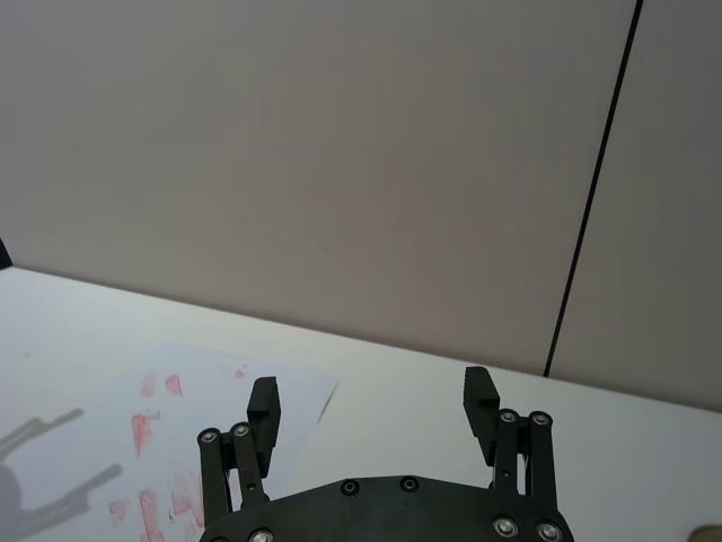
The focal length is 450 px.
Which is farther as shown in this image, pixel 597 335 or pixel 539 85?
pixel 597 335

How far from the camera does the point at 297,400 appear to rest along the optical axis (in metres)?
0.405

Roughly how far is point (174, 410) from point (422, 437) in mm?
216

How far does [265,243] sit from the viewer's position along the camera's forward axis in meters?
0.494

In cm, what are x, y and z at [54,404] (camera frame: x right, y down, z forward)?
(-26.7, 11.6, 37.9)

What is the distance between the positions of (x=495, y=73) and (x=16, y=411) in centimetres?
50.2

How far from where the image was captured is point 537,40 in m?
0.370

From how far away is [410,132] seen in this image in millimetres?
419

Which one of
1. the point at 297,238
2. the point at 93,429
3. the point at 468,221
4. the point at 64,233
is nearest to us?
the point at 93,429

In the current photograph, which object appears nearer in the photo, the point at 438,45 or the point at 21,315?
the point at 438,45

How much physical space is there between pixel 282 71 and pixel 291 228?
0.156 m

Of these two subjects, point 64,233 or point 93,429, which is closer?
point 93,429

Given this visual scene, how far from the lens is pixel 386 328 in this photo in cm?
49.3

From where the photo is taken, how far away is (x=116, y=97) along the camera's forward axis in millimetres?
479

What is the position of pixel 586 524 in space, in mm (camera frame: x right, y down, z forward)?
(163, 185, 320)

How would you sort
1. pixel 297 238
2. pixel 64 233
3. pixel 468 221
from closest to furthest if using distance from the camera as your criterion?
pixel 468 221, pixel 297 238, pixel 64 233

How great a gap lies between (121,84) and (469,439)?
50.1cm

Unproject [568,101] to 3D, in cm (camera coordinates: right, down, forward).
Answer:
(17.6, -14.7, 37.9)

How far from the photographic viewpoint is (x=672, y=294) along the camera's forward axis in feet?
1.340

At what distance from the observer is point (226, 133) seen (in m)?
0.462

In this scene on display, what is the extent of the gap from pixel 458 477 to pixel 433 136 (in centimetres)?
29.7

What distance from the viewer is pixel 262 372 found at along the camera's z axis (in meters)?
0.431

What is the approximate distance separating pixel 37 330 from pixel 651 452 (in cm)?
60.3
